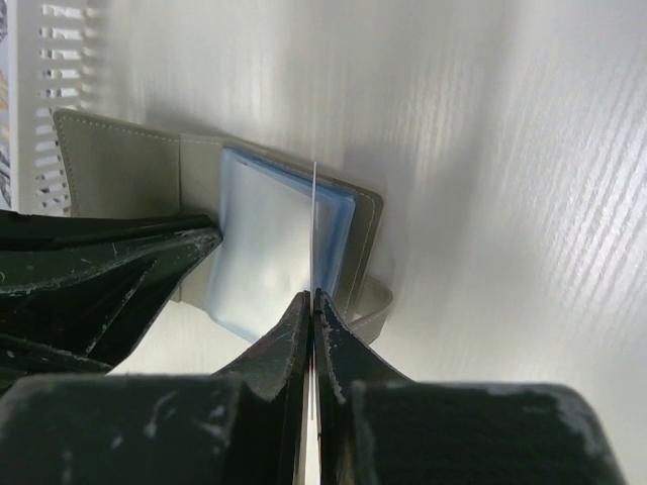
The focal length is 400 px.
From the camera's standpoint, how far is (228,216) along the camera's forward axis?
0.187m

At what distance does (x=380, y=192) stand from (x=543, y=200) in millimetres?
60

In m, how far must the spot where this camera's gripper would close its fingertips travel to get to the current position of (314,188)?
0.045

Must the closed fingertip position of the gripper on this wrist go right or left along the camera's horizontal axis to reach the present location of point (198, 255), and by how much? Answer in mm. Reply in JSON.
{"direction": "left", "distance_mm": 59}

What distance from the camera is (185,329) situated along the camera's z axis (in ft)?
0.824

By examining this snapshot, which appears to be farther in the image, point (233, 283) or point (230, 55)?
point (233, 283)

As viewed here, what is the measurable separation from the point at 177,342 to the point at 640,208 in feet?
0.822

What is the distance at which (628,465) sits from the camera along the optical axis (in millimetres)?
159

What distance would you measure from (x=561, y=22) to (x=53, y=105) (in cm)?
22.7

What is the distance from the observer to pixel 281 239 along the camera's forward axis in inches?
6.93

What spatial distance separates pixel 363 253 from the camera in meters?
0.166

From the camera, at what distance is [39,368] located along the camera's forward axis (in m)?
0.146

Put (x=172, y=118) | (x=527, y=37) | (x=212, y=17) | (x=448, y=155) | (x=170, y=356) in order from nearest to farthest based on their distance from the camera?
1. (x=527, y=37)
2. (x=448, y=155)
3. (x=212, y=17)
4. (x=172, y=118)
5. (x=170, y=356)

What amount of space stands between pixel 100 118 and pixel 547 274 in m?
0.203

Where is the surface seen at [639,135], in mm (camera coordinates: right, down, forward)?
(98, -34, 121)

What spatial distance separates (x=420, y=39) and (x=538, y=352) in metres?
0.129

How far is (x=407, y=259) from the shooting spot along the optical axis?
0.169 m

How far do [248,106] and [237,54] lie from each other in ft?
0.072

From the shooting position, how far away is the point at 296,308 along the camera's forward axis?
12.0 cm

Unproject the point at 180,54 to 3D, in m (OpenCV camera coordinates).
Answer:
(-0.066, -0.089, 0.182)

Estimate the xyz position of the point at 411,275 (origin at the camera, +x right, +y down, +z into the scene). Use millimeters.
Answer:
(38, 13, 171)

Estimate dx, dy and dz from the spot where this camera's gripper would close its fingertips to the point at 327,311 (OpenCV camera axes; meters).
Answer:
(0.005, -0.001, -0.032)

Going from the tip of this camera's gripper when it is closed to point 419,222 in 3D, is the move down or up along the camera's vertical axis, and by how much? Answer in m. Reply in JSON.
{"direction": "up", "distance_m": 0.030}

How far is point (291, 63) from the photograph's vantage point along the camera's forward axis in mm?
161

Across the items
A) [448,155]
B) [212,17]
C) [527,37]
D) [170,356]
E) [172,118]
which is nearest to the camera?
[527,37]

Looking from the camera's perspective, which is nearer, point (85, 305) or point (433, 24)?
point (433, 24)
